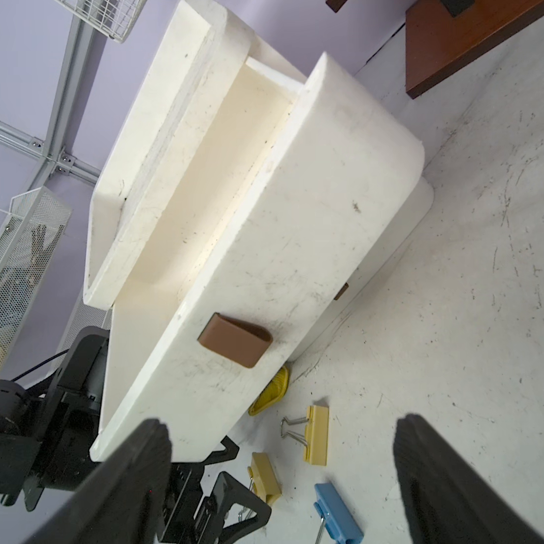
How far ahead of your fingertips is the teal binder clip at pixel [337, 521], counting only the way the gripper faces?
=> 3.9 inches
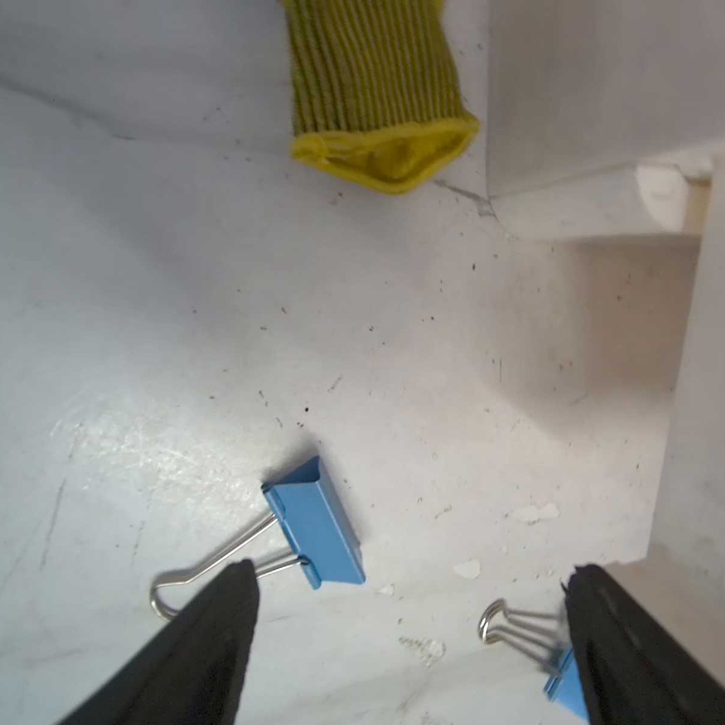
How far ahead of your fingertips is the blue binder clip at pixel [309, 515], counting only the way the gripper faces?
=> 2.4 inches
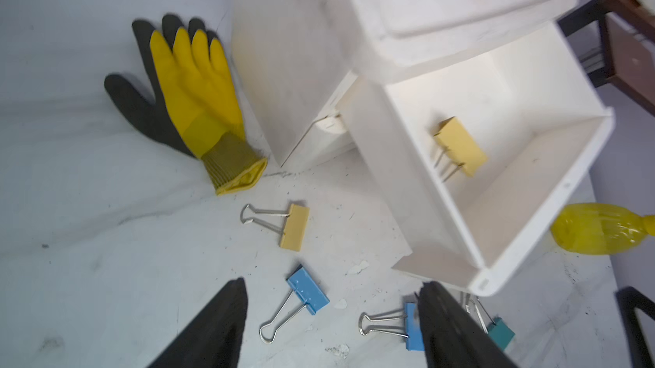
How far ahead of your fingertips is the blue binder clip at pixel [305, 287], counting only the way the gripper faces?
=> 5.8 inches
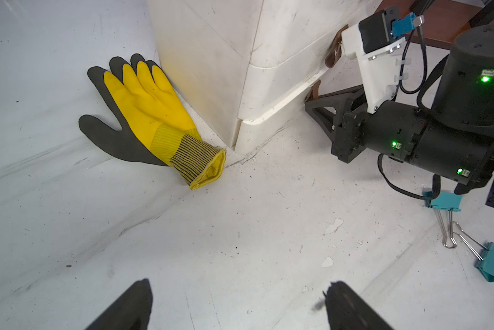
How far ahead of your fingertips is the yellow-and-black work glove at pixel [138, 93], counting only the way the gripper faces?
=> 10.3 inches
